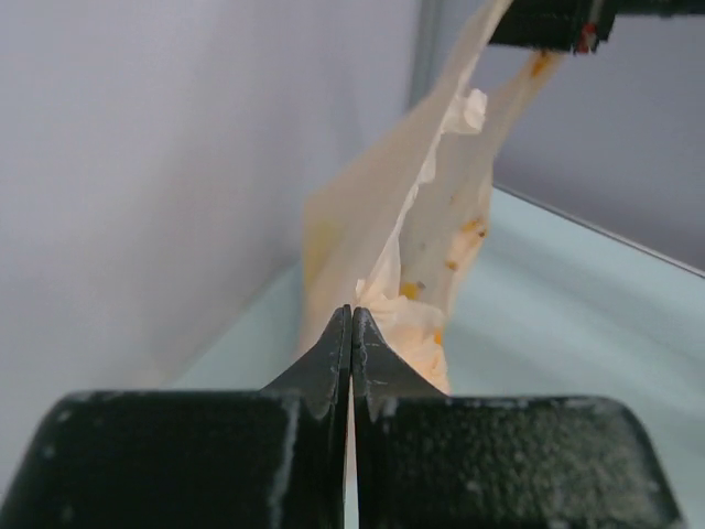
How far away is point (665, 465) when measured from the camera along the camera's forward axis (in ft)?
1.708

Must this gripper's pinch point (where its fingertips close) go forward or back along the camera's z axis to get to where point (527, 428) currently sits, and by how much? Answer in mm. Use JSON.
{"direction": "back", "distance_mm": 117}

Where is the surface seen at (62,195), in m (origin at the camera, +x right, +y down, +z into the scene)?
(-0.245, -0.056, 0.350)

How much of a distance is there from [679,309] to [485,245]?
1.025 ft

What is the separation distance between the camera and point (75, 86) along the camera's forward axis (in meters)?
0.321

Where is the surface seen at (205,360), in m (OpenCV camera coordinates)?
(-0.218, 0.139, 0.609)

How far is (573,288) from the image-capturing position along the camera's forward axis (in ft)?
2.263

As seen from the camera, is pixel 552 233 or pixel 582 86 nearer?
pixel 582 86

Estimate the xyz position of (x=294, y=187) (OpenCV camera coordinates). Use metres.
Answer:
(-0.092, -0.110, 0.621)

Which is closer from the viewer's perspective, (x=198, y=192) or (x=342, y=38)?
(x=198, y=192)

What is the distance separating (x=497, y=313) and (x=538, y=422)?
0.661 metres

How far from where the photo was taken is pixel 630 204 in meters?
0.768

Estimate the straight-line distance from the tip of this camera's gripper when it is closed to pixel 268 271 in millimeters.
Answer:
530

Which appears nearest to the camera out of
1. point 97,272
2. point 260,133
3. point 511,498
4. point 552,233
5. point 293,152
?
point 511,498

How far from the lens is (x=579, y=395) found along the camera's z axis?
57.7cm

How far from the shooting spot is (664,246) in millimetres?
778

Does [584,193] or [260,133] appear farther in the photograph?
[584,193]

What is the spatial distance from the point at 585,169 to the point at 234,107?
63.3 cm

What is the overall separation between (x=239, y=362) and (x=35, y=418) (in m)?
0.242

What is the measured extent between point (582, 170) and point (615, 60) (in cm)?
19.4

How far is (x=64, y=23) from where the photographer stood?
29.8 centimetres

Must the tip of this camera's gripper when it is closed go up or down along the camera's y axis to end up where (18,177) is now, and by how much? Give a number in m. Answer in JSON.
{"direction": "up", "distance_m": 0.082}

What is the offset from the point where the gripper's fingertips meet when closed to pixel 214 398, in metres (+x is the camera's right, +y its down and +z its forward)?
(-0.009, -0.007, -0.116)

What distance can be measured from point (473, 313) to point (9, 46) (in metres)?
0.598

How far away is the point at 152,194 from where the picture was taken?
0.422 meters

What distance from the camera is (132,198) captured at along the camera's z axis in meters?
0.406

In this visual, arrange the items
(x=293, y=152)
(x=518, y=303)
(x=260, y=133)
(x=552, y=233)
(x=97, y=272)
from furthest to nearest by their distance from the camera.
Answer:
(x=552, y=233) → (x=518, y=303) → (x=293, y=152) → (x=260, y=133) → (x=97, y=272)
